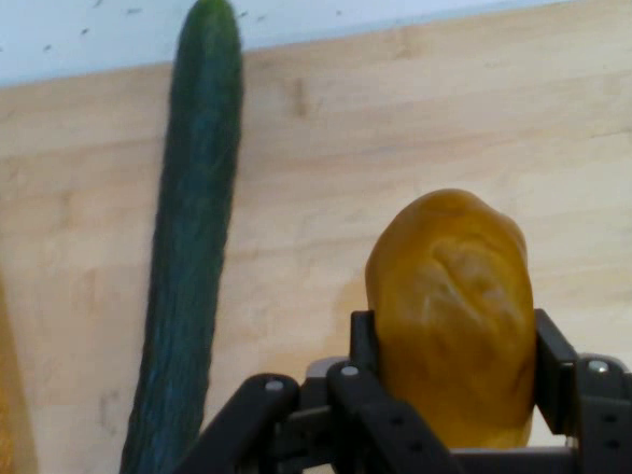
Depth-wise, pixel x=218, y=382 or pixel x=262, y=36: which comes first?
pixel x=218, y=382
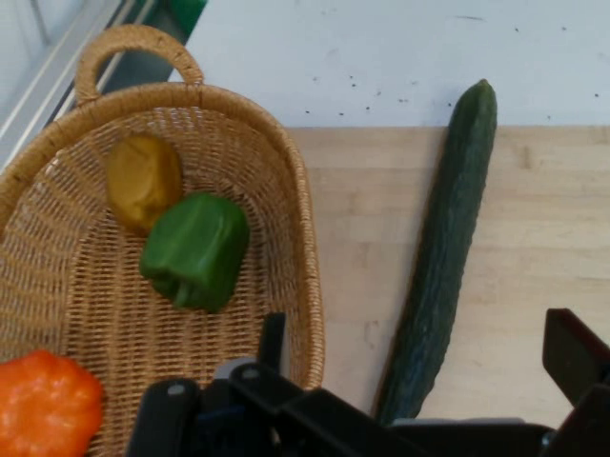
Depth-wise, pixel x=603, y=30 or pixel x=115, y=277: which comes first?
pixel x=115, y=277
